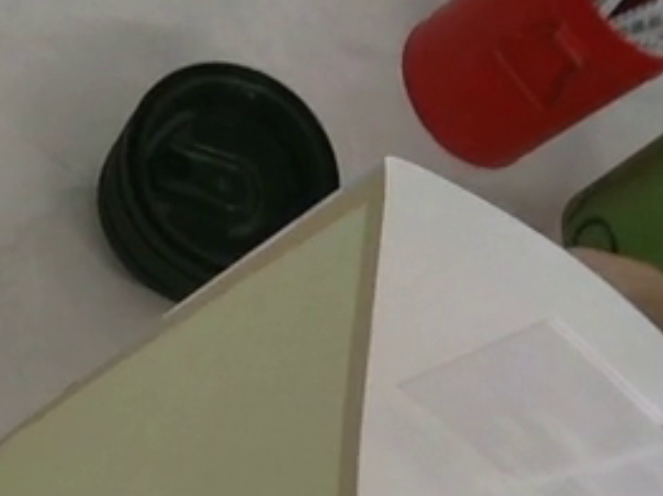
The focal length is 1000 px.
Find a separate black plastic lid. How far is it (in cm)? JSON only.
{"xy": [221, 158], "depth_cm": 40.5}
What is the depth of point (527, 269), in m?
0.149
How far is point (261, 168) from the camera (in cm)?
41.2
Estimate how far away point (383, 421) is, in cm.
20.2
